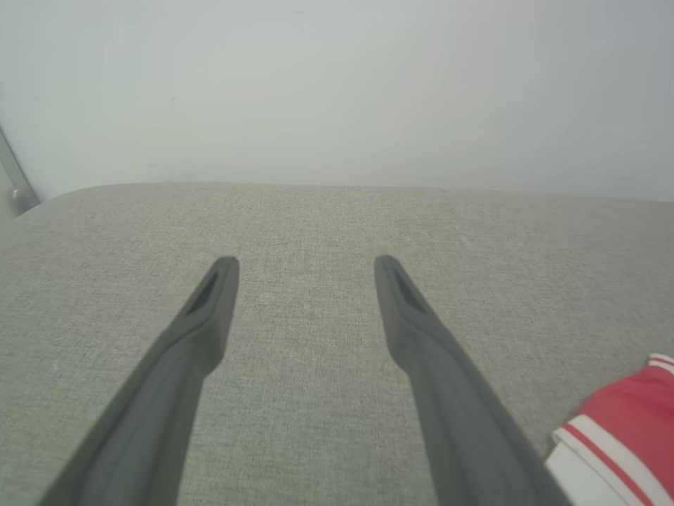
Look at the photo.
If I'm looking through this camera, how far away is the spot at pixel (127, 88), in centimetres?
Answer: 51.4
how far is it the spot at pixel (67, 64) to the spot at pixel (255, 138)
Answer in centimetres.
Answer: 31.7
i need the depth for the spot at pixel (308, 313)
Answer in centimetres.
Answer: 21.7
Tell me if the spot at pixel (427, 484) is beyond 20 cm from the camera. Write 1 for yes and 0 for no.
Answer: 0
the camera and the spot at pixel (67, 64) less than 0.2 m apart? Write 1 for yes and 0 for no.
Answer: 0
